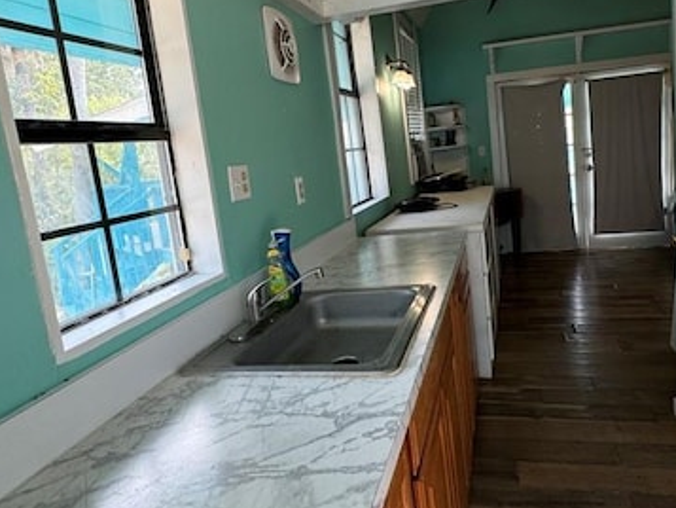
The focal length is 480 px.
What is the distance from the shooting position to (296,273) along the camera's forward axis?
1.76 m

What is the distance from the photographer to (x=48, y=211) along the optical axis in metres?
1.14

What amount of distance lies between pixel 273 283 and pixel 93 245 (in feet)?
1.82

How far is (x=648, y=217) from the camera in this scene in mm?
4919

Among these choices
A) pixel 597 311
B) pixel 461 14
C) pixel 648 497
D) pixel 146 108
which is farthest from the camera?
pixel 461 14

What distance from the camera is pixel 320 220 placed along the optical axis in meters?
2.29

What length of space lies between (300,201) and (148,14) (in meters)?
0.90

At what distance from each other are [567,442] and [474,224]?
1190 millimetres

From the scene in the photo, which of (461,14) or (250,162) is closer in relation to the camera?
(250,162)

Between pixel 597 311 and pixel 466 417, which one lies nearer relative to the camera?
pixel 466 417

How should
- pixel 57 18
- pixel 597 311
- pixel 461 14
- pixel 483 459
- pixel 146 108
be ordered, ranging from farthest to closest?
pixel 461 14, pixel 597 311, pixel 483 459, pixel 146 108, pixel 57 18

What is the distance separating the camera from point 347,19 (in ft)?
7.65

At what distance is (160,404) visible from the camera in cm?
113

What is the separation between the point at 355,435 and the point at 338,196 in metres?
1.75

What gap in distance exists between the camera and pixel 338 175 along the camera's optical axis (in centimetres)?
252

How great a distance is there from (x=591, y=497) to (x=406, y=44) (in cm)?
411

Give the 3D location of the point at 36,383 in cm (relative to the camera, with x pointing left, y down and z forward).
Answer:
(54, 23, 98)

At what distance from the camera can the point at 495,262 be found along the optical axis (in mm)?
3624

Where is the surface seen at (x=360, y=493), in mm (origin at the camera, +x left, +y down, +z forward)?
(-40, 348, 743)

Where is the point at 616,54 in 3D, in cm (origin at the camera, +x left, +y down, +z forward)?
(-294, -211, 463)

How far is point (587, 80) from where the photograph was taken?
4789 millimetres

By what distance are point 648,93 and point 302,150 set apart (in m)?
4.42

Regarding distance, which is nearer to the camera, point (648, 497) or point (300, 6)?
point (648, 497)
